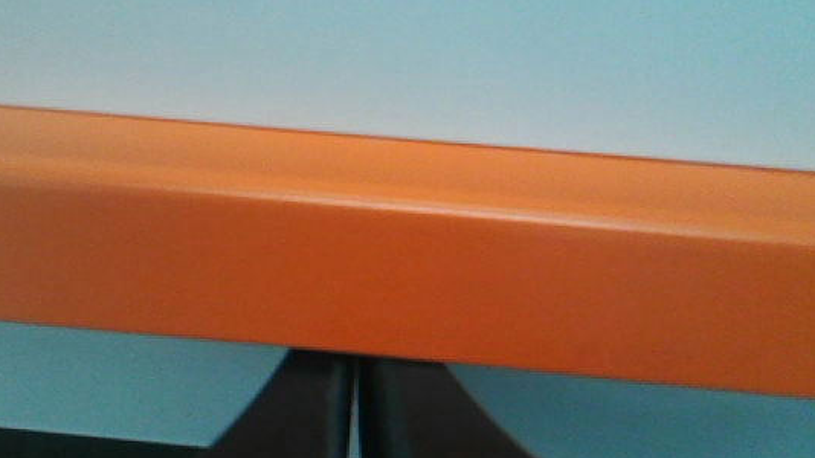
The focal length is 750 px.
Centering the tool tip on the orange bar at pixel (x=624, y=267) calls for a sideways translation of 3.0 centimeters right.
